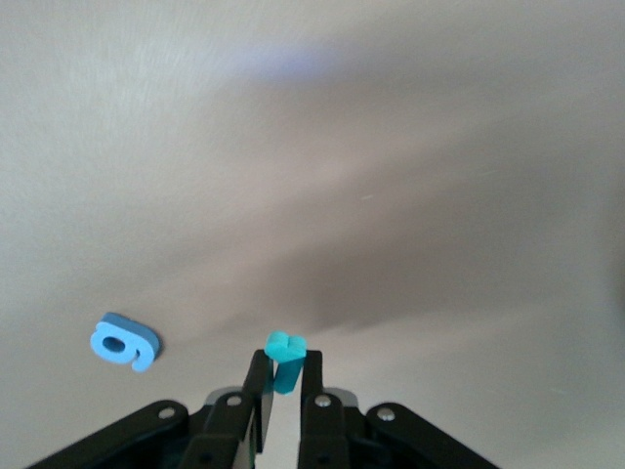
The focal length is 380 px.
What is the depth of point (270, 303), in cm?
19.4
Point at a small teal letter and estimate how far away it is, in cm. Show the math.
Pixel: (285, 356)
Edges: (273, 390), (290, 335)
Apparent size = sqrt((290 - 273)^2 + (390 - 335)^2) = 58 px
Real size: about 2.4 cm
Depth = focal length * real size / apparent size = 380 * 2.4 / 58 = 15.7 cm
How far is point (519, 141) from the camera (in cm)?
16.3
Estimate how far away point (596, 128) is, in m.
0.161
